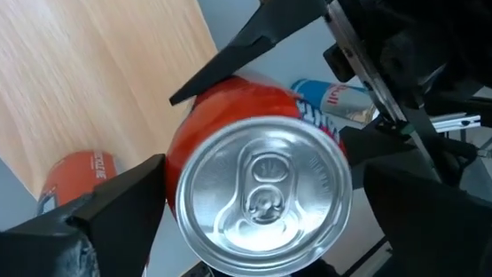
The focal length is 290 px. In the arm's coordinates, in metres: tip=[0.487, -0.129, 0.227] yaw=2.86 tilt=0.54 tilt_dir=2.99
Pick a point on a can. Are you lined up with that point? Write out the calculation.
Can: pixel (259, 189)
Spot straight below the gripper: (265, 169)
Error right in the picture ≈ -0.013 m
Error up in the picture ≈ 0.003 m
Picture right, in the arm's axes = (cos(yaw), sin(yaw)) = (cos(2.86), sin(2.86)) = (-0.961, 0.278)
Picture up, in the arm's axes = (-sin(yaw), cos(yaw)) = (-0.278, -0.961)
Move = error right × picture right + error up × picture up = -0.013 × (-0.961, 0.278) + 0.003 × (-0.278, -0.961) = (0.012, -0.006) m
Goal = tip + move = (0.487, -0.129) + (0.012, -0.006) = (0.499, -0.135) m
Length of the move = √(0.012² + (-0.006)²) = 0.013 m
Lined up (within 0.02 m)? 0.013 < 0.02, so yes
